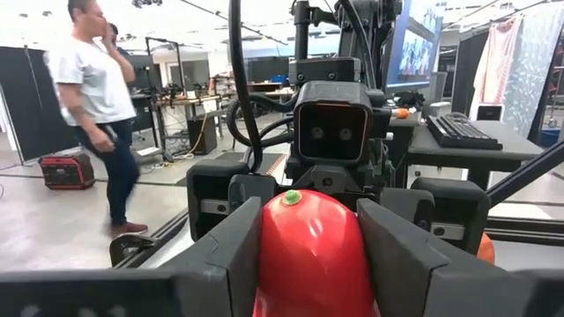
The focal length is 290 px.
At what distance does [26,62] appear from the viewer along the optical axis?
3.830 meters

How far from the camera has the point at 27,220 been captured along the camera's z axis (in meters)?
2.470

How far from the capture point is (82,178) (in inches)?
121.22

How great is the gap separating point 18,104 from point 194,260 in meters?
5.177

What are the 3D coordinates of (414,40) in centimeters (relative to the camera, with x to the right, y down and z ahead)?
(42.7, -39.5, 93.1)

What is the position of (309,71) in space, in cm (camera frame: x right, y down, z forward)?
(2.1, -7.5, 23.9)

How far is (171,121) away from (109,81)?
111.91 inches

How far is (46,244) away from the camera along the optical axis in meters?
2.096

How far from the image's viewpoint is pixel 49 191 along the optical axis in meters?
3.072

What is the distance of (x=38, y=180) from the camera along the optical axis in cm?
339.6

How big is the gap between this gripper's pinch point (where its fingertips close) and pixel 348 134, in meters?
0.085

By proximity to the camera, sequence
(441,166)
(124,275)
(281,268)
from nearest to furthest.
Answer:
(124,275)
(281,268)
(441,166)

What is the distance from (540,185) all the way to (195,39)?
541.6 centimetres

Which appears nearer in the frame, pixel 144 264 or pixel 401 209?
pixel 401 209

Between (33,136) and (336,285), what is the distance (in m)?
5.244

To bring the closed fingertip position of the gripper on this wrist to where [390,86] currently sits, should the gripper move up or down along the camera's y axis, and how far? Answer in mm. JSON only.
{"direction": "up", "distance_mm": 241}

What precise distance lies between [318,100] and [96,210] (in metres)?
3.042

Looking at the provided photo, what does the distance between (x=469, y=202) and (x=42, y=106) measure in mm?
5310

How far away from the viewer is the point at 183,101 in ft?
14.598

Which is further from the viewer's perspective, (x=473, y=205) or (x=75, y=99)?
(x=75, y=99)

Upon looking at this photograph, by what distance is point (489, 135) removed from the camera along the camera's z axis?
0.894 metres

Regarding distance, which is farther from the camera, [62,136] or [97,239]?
[62,136]

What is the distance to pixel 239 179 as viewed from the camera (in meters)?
0.172

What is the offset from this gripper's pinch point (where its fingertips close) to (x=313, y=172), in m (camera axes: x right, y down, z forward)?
(0.009, -0.012, 0.076)

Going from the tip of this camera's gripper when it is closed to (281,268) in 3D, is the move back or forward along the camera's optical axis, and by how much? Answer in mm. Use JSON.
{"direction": "back", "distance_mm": 23}

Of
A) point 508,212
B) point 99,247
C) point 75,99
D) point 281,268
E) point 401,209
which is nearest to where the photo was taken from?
point 281,268

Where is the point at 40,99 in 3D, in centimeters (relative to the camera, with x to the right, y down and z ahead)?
(-344.6, -86.3, 398.0)
